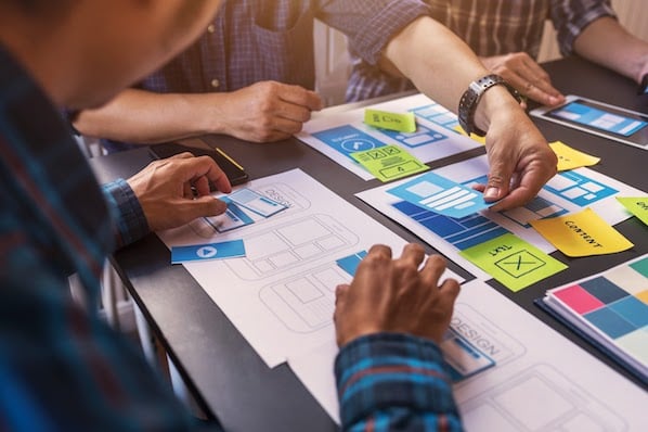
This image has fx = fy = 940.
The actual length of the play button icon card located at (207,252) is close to 7.4 cm.
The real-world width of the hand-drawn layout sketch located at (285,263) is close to 17.4 cm.
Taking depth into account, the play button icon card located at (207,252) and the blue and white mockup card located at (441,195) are 26.8 cm apart.
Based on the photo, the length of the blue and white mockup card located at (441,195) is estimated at 11.3 cm.
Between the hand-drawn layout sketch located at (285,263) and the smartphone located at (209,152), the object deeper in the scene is the smartphone.
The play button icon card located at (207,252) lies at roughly 95.0 cm from the camera.
